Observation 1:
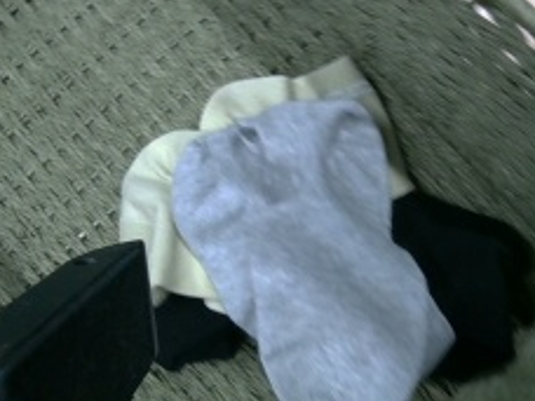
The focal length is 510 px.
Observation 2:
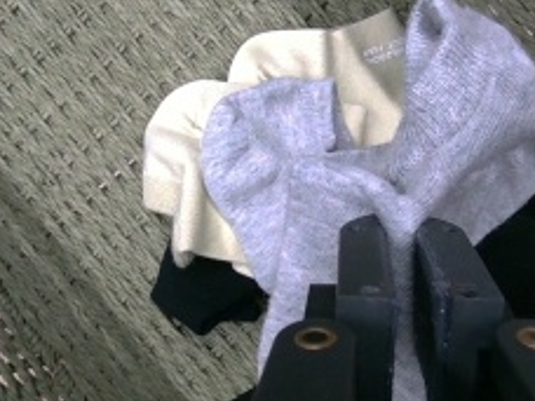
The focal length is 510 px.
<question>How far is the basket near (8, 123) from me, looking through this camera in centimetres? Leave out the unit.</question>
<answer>28.7</answer>
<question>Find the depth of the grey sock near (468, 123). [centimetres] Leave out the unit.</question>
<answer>11.2</answer>
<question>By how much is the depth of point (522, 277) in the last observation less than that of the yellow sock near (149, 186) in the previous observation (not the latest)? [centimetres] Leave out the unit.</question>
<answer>7.6</answer>
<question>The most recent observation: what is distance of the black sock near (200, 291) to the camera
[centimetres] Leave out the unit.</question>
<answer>22.8</answer>
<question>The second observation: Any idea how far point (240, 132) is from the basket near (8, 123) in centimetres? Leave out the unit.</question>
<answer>14.0</answer>
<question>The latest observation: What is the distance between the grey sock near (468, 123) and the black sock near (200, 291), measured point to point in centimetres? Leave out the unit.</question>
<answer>14.9</answer>
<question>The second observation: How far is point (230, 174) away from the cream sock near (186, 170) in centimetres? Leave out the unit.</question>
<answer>2.5</answer>
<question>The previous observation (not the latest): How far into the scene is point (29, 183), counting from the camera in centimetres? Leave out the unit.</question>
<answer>29.7</answer>
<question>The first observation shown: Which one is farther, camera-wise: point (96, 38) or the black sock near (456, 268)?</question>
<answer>point (96, 38)</answer>
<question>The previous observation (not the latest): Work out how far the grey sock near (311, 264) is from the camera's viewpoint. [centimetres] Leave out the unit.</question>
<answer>20.8</answer>
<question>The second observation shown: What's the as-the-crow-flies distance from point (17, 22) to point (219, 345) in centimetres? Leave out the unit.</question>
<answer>19.5</answer>
